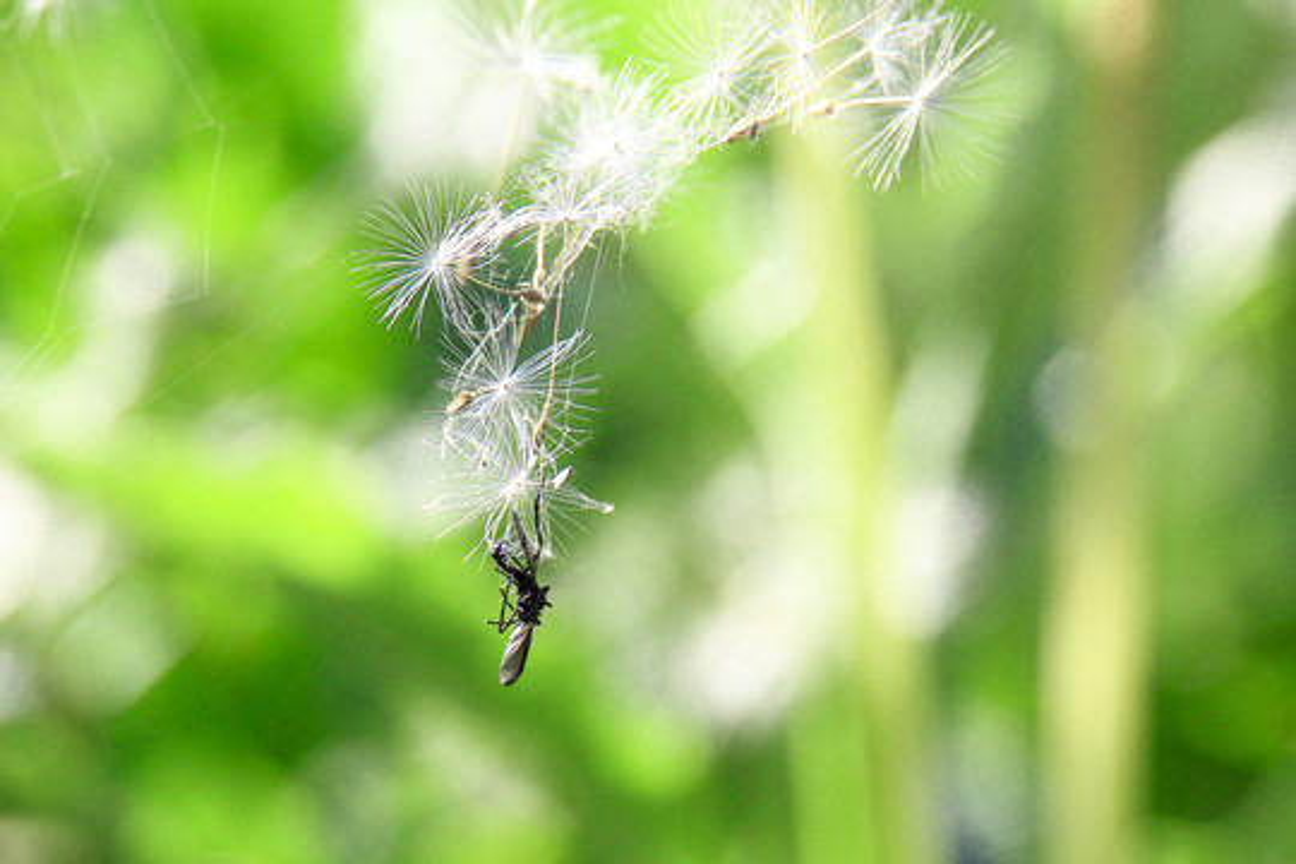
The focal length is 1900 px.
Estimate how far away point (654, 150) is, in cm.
11.5
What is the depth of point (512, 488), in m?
0.12
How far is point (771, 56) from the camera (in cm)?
12.2
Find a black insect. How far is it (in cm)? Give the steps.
Position in the image: (519, 594)
Opposite edges: (512, 682), (536, 498)
Apparent size = sqrt((536 - 512)**2 + (682 - 498)**2) = 186 px
True size ~ 1.1 cm
Depth = focal length * true size / apparent size = 1900 * 1.1 / 186 = 11.2 cm
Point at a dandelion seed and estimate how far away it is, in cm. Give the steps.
Position in the image: (937, 106)
Opposite edges: (884, 188), (982, 30)
Apparent size = sqrt((982 - 884)**2 + (188 - 30)**2) = 186 px
True size ~ 1.3 cm
Depth = focal length * true size / apparent size = 1900 * 1.3 / 186 = 13.3 cm
